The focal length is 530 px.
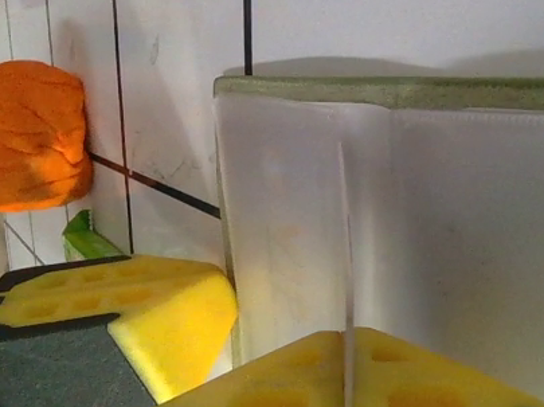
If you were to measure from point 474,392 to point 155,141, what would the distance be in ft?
0.547

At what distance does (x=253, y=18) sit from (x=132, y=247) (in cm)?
14.1

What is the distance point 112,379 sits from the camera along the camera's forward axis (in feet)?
0.466

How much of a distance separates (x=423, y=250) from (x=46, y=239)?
340 millimetres

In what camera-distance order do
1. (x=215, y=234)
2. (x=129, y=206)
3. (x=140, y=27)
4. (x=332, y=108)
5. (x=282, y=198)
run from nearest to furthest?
(x=332, y=108) < (x=282, y=198) < (x=215, y=234) < (x=140, y=27) < (x=129, y=206)

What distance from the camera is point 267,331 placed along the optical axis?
0.509 ft

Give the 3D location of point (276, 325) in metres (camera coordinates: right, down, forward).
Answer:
(0.001, 0.034, 0.151)

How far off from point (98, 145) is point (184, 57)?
0.337 ft

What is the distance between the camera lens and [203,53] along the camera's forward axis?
0.553 ft

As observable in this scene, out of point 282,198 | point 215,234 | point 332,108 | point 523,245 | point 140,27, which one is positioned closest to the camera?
point 523,245

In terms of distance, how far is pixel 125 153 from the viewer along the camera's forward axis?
237mm

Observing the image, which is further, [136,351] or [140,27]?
[140,27]

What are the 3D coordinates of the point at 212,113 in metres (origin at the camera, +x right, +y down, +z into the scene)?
(-0.019, -0.029, 0.171)

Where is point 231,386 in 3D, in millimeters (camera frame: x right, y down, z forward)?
(-5, 25, 75)

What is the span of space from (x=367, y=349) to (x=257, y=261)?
73mm

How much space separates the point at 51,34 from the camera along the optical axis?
0.980 feet

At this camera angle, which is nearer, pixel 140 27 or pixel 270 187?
pixel 270 187

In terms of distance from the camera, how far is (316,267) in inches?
5.10

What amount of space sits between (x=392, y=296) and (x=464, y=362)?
0.019 m

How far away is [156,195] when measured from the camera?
0.218 m

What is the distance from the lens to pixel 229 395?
7.3 centimetres

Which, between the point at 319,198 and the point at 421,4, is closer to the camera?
the point at 421,4

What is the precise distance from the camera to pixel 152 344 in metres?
0.144
